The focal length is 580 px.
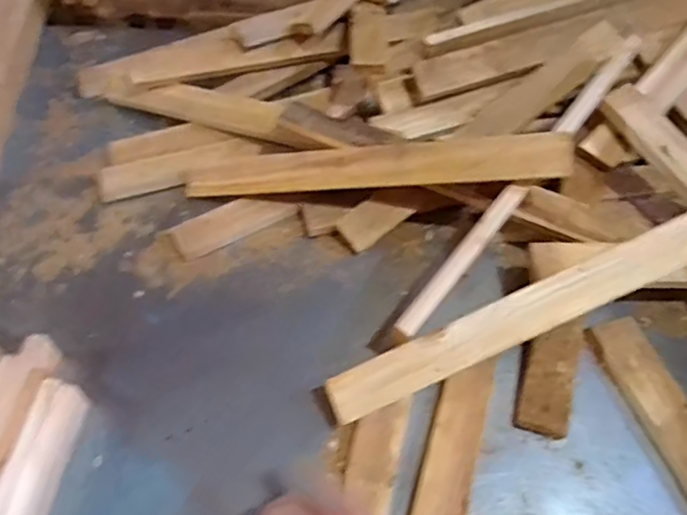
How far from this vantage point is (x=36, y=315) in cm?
71.0

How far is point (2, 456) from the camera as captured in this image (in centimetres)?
56.1

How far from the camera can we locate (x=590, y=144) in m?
0.76

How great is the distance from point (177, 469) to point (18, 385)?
0.19 metres

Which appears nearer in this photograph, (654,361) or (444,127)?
(654,361)

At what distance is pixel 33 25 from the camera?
100.2 centimetres

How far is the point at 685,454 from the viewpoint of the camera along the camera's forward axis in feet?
1.99

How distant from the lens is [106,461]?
606 mm

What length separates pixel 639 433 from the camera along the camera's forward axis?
2.075ft

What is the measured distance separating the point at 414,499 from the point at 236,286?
1.073ft

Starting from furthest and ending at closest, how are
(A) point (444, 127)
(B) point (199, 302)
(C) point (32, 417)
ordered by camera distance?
(A) point (444, 127) → (B) point (199, 302) → (C) point (32, 417)

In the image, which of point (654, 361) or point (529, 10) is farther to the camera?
point (529, 10)

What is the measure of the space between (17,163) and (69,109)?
138 mm

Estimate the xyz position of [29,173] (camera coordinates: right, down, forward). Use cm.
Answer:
(-46.4, -12.5, 83.9)

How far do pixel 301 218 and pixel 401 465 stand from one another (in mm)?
345

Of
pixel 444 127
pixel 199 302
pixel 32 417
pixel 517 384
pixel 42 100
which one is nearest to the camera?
pixel 32 417

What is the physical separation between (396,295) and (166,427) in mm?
304

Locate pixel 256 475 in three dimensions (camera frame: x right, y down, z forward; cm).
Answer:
(-8.9, 22.2, 59.0)

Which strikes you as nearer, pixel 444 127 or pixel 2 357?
pixel 2 357

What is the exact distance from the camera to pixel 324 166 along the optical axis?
73.2 centimetres

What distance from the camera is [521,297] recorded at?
62.4cm

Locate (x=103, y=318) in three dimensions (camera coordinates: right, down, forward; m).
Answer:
(-0.298, 0.075, 0.709)

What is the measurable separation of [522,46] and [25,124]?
30.15 inches
